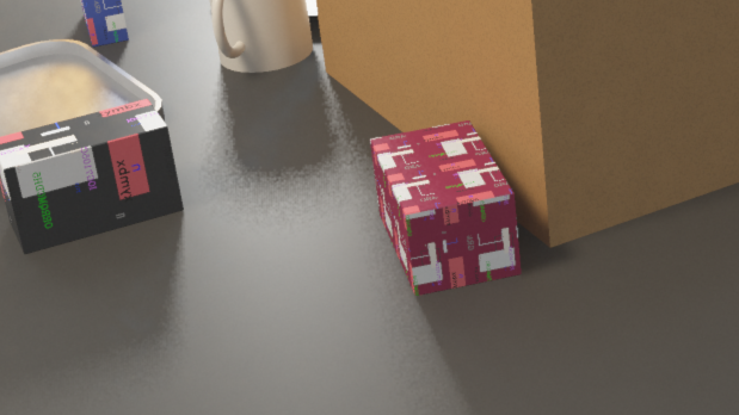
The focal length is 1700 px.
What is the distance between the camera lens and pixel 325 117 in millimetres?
1454

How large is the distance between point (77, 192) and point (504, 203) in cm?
34.3

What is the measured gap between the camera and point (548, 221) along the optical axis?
120.2cm

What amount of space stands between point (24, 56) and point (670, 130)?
2.298 feet

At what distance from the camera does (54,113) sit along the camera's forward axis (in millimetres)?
1522

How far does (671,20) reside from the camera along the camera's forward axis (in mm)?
1180

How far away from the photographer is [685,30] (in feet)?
3.899

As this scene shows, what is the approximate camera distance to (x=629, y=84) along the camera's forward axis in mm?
1185

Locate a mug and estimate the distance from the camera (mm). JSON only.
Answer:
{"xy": [257, 4], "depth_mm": 1527}

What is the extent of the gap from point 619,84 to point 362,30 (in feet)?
1.015

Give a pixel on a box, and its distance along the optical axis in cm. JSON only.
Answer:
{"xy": [445, 208], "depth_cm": 114.7}

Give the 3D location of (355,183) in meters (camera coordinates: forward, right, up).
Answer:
(1.338, -0.011, 0.019)

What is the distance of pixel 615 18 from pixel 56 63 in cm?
66.2

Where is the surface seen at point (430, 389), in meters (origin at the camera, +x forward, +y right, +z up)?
(1.072, 0.039, -0.115)

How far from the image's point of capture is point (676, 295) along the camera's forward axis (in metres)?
1.136

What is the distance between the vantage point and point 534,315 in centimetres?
113.4
